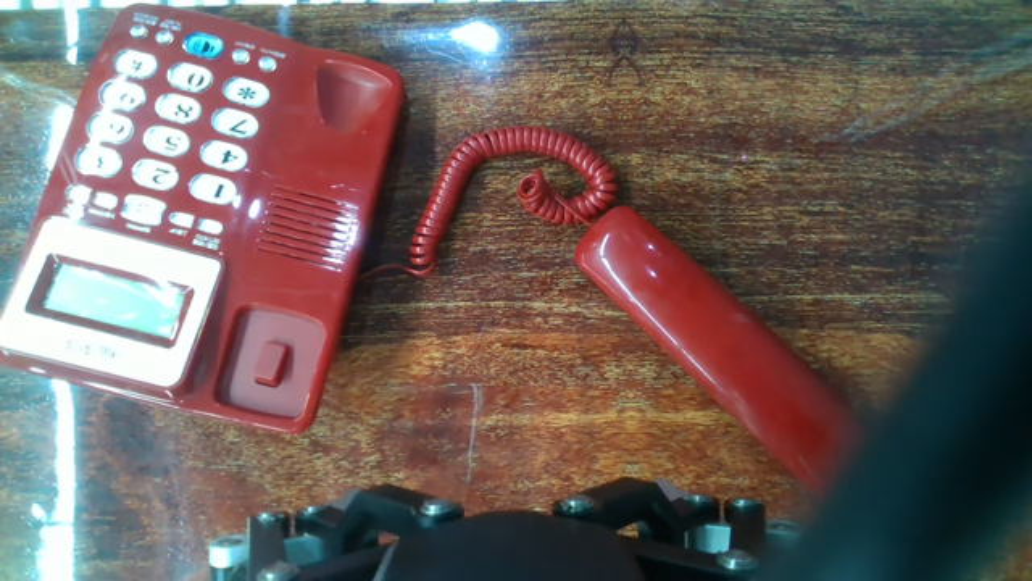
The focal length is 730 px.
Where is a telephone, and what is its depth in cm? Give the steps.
Location: (192, 210)
Opposite edges: (51, 173), (358, 261)
Size in the image = √((358 − 51)² + (261 − 173)²) = 319 px
Real size ≈ 16.4 cm
Distance = focal length × real size ÷ size in the image = 730 × 16.4 ÷ 319 = 37.5 cm
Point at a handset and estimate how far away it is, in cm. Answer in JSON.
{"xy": [708, 349], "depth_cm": 38.8}
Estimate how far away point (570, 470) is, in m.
0.42
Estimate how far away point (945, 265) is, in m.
0.43
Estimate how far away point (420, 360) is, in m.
0.42
